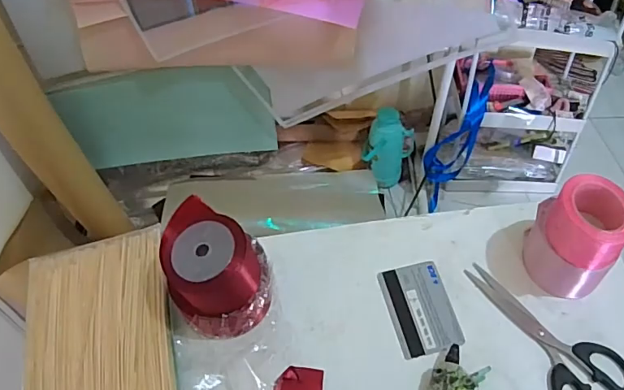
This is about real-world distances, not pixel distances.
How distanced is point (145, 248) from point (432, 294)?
0.263m

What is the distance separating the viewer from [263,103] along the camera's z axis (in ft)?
3.559

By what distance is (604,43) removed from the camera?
920 mm

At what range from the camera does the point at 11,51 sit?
87.8 centimetres

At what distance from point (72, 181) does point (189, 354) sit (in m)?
0.785

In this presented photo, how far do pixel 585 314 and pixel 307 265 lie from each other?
0.840 feet

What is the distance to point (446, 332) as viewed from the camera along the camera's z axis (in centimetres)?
39.3

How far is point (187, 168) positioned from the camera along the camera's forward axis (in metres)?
1.370

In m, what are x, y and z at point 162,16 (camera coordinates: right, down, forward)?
(-0.283, -0.340, 0.874)

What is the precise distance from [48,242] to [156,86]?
45.2 centimetres

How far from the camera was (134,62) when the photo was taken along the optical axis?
0.950 metres

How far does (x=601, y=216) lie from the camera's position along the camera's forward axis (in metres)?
0.374

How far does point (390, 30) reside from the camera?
919 mm

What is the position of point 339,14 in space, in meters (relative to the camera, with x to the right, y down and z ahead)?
(0.042, -0.330, 0.867)

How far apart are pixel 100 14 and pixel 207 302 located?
741mm

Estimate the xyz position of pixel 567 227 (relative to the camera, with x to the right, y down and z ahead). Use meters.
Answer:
(0.201, 0.021, 0.359)

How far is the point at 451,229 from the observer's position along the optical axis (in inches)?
18.14
